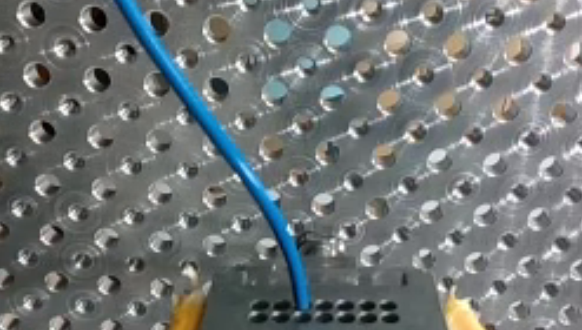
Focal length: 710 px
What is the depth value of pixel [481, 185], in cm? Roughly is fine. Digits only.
26

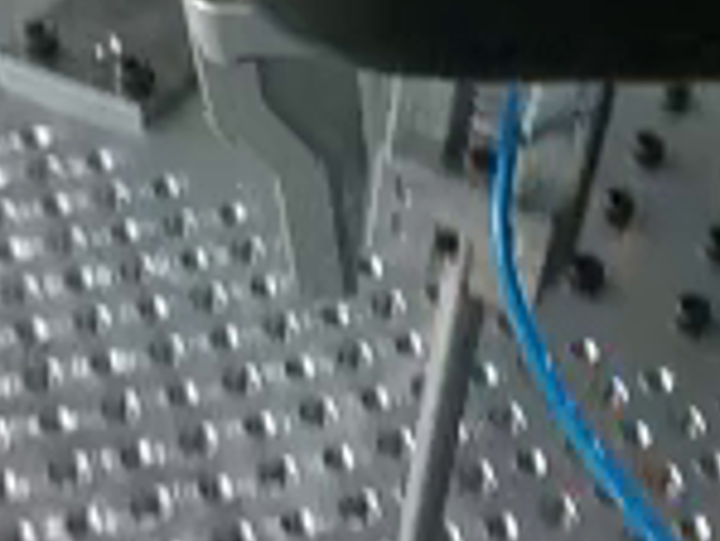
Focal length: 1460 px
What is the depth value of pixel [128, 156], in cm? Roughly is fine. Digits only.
41

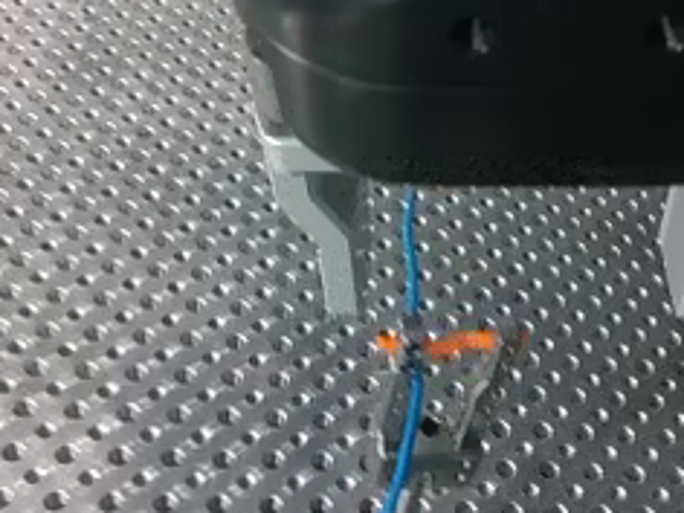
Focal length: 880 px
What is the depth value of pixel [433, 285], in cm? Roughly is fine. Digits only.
45

